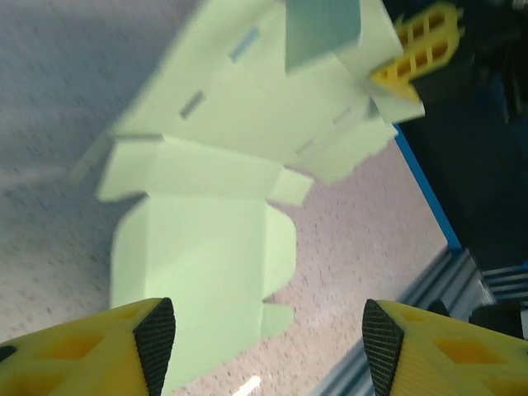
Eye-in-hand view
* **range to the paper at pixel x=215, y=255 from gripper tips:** 18.1 cm.
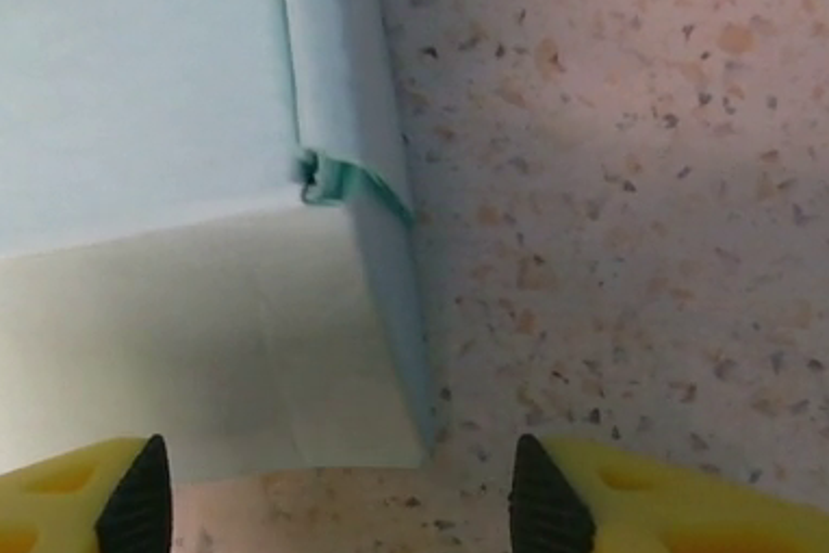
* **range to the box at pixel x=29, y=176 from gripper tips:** 4.7 cm.
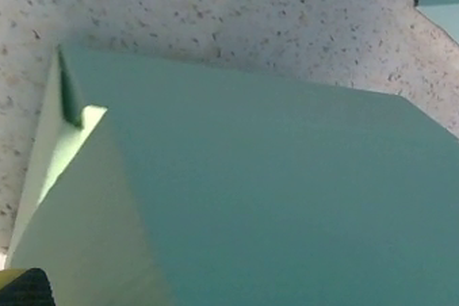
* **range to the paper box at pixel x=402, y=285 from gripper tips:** 3.9 cm.
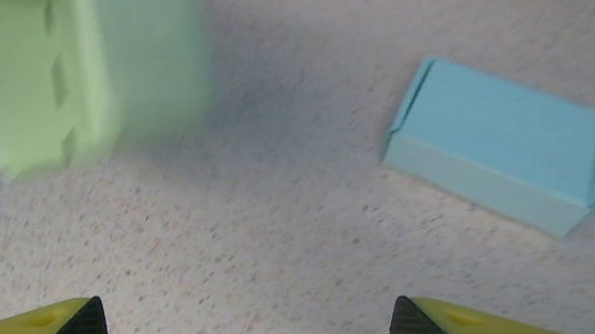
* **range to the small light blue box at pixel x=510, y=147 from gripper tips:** 33.0 cm.
